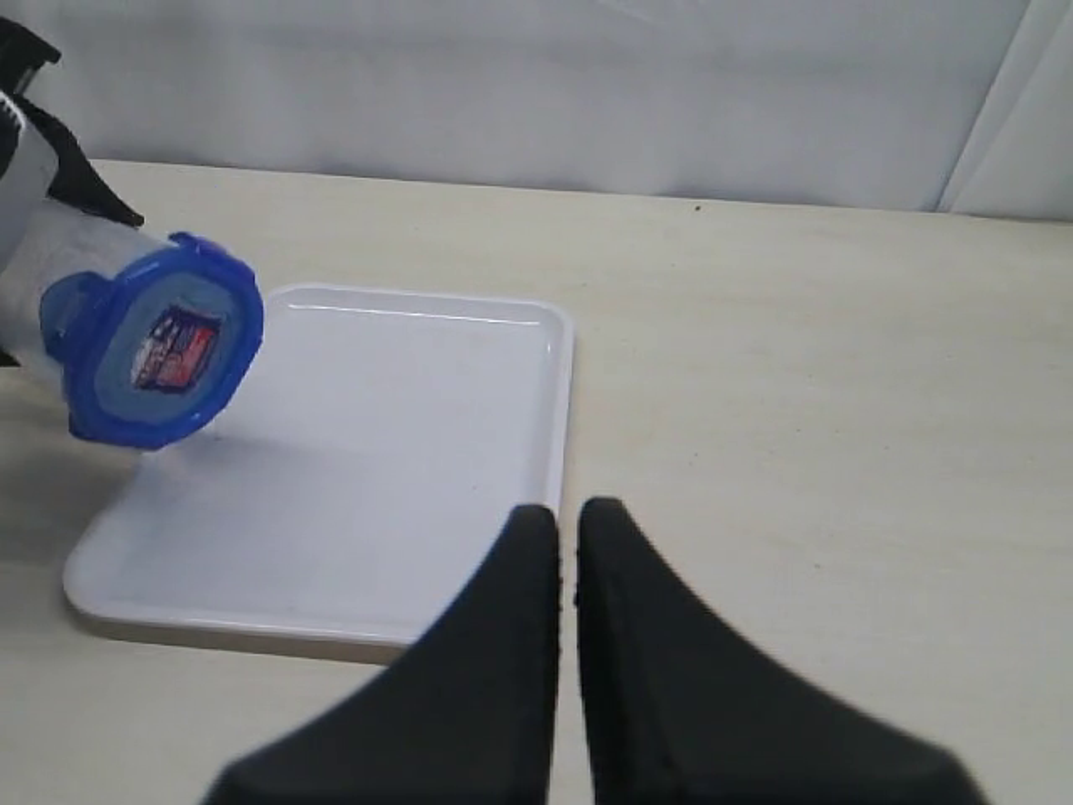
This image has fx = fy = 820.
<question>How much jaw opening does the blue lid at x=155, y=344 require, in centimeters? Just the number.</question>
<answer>8.1</answer>
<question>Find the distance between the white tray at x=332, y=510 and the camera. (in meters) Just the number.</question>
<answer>0.395</answer>
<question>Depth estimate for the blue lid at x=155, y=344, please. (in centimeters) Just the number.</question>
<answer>31.0</answer>
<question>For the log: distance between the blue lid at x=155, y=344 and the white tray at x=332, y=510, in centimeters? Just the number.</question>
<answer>12.3</answer>
